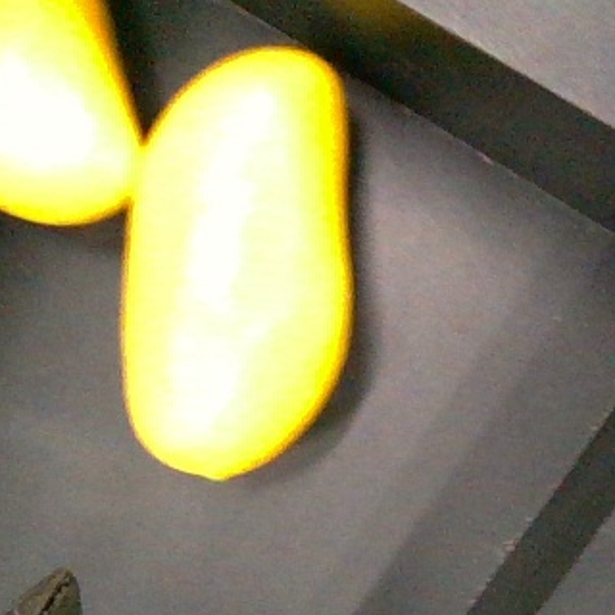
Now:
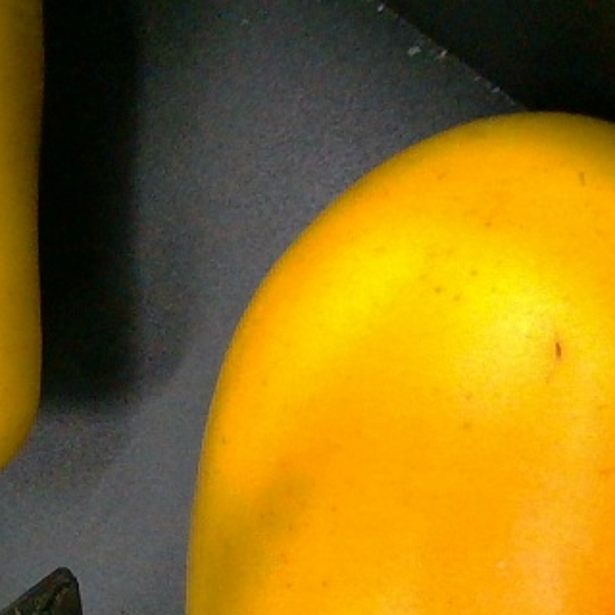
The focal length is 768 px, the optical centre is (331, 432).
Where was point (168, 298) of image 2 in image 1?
hidden
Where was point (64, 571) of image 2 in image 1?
on the gripper
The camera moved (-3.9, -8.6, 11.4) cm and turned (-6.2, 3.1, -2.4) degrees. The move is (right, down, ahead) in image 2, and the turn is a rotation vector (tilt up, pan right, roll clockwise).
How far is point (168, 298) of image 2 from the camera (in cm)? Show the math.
Same point in image 1: hidden, so can't triangulate
Depth ≈ 12.7 cm
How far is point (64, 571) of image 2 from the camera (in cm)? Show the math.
Same point in image 1: it moves with the camera, so can't triangulate
Depth ≈ 9.5 cm
